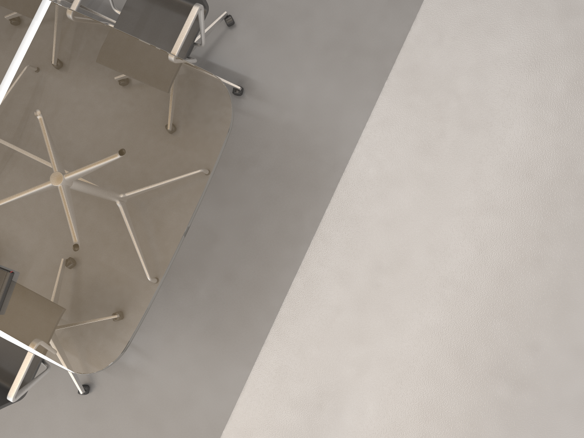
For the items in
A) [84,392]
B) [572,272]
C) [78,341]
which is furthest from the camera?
[84,392]

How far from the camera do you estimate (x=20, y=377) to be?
2.11 metres

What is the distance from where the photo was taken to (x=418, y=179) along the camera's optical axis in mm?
2593

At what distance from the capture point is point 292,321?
2.61 metres

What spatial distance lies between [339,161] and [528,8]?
49.0 inches

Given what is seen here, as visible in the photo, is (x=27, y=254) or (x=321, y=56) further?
(x=321, y=56)

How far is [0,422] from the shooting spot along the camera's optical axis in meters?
2.78

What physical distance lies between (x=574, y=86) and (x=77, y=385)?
117 inches

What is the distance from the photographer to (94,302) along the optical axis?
6.60 ft

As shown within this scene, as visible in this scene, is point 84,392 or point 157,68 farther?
point 84,392

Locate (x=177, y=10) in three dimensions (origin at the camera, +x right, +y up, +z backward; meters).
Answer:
(-0.55, 1.00, -2.43)

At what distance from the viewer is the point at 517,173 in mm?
2522

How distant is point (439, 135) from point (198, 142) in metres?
1.28

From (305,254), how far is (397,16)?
1359 millimetres

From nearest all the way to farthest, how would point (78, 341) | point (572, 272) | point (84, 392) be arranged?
point (78, 341), point (572, 272), point (84, 392)

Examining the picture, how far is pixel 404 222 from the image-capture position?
2.58 meters

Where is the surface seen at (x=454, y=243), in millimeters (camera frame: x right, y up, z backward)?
(815, -124, -2531)

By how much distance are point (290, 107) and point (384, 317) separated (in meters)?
1.21

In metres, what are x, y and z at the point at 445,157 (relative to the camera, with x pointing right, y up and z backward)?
(0.79, 0.31, -2.58)

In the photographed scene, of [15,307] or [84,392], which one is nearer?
[15,307]

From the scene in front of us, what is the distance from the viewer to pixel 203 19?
7.41 feet

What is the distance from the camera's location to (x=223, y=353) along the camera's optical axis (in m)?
2.64

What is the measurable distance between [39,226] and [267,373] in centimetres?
130
